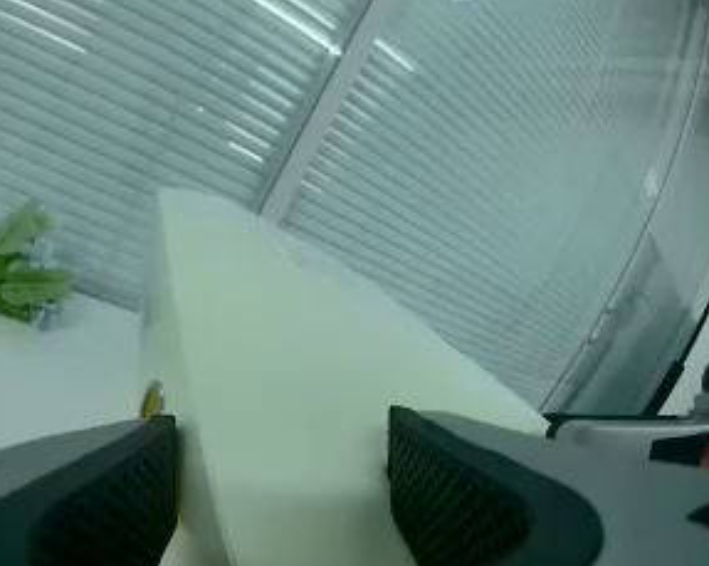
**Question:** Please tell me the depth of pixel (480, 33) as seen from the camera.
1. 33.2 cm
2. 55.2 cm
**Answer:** 2. 55.2 cm

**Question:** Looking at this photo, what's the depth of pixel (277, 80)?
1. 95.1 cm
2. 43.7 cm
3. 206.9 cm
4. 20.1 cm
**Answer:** 2. 43.7 cm

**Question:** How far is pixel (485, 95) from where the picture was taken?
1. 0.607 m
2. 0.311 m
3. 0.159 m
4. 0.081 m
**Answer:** 1. 0.607 m

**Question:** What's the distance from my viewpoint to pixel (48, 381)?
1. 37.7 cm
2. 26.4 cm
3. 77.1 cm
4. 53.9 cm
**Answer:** 2. 26.4 cm

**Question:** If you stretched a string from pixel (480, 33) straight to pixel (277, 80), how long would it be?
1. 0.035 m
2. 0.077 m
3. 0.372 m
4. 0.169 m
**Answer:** 3. 0.372 m

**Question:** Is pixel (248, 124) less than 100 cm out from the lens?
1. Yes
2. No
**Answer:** 1. Yes

